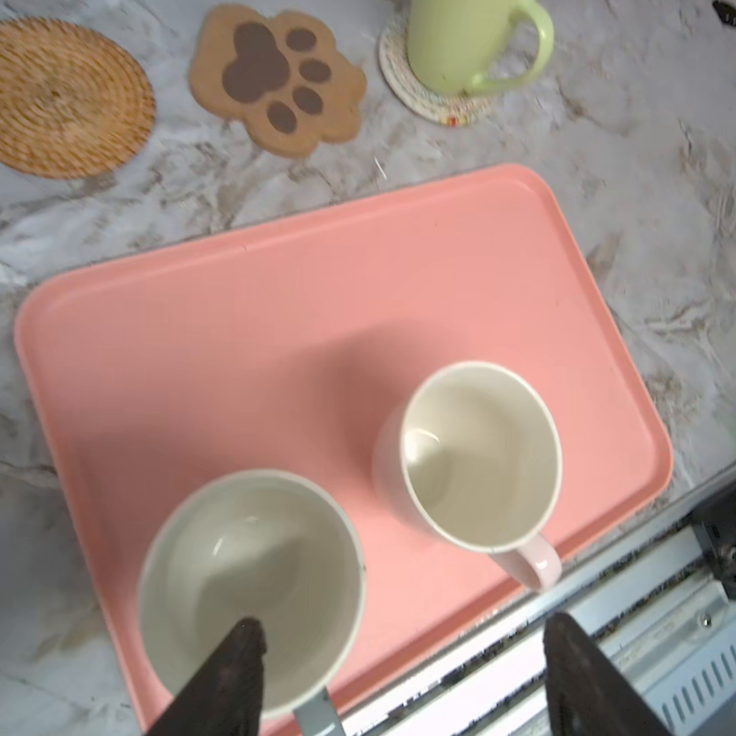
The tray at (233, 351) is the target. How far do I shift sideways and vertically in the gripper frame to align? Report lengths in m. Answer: In the gripper's own frame, pointing the fingers straight at the tray at (233, 351) calls for a shift of 0.104 metres to the left and 0.028 metres down.
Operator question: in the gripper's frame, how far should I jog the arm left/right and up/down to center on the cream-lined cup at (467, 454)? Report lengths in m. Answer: Move 0.041 metres to the right and 0.086 metres down.
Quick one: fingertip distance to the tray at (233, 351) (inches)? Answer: Looks like 9.0 inches.
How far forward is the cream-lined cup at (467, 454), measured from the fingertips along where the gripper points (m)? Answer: About 0.180 metres.
